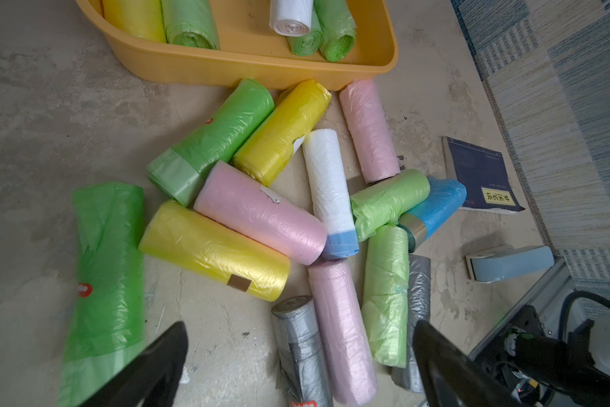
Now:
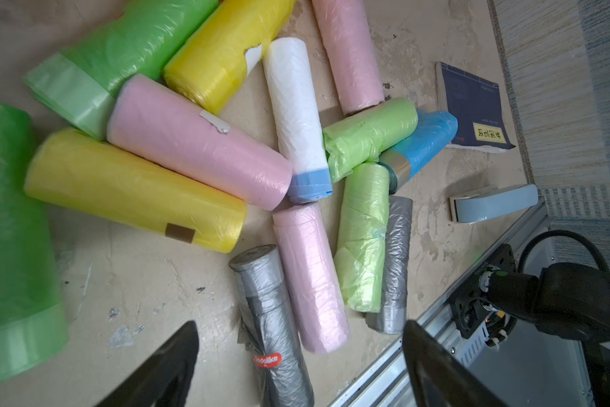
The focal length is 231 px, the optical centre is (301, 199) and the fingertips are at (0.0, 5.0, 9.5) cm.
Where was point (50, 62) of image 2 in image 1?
[165, 155]
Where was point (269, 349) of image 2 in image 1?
[306, 396]
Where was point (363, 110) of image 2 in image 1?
[382, 180]
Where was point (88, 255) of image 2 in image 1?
[163, 298]
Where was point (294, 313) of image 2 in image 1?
[327, 363]
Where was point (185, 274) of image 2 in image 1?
[234, 319]
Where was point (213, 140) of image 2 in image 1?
[269, 208]
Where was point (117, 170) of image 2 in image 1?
[200, 231]
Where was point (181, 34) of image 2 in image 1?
[248, 131]
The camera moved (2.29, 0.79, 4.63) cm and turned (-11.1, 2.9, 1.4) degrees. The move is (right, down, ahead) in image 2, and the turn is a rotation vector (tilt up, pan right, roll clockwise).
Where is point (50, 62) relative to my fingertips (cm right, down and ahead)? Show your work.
Same point in image 1: (165, 155)
Lens distortion: small
Corrected for the turn = (165, 155) rotated by (11.1, -2.9, -1.4) degrees = (138, 108)
Shift in x = 138 - 50 = 88 px
Pixels from centre = 138 - 301 = -163 px
Depth = (focal length × move right - pixels from centre × move ahead) / shift = (231 × 2.29 - (-163) × 4.63) / 88 = (528.99 - (-754.69)) / 88 = 1283.68 / 88 = 14.6 cm
Right of the camera ≈ -15.9 cm
Down from the camera ≈ -8.2 cm
From the fingertips = (right, down, depth) - fingertips = (-15.9, -8.2, 14.6) - (0.0, 5.0, 9.5) = (-15.9, -13.2, 5.1) cm
Between the fingers? no
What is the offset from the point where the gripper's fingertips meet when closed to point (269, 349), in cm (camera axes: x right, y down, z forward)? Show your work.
Same point in image 1: (306, 396)
Lens distortion: small
Corrected for the turn = (306, 396) rotated by (11.1, -2.9, -1.4) degrees = (298, 329)
Shift in x = 298 - 269 = 29 px
Pixels from centre = 298 - 301 = -3 px
Depth = (focal length × move right - pixels from centre × move ahead) / shift = (231 × 2.29 - (-3) × 4.63) / 29 = (528.99 - (-13.89)) / 29 = 542.88 / 29 = 18.7 cm
Right of the camera ≈ -2.6 cm
Down from the camera ≈ 11.5 cm
From the fingertips = (right, down, depth) - fingertips = (-2.6, 11.5, 18.7) - (0.0, 5.0, 9.5) = (-2.6, 6.5, 9.2) cm
Between the fingers? no
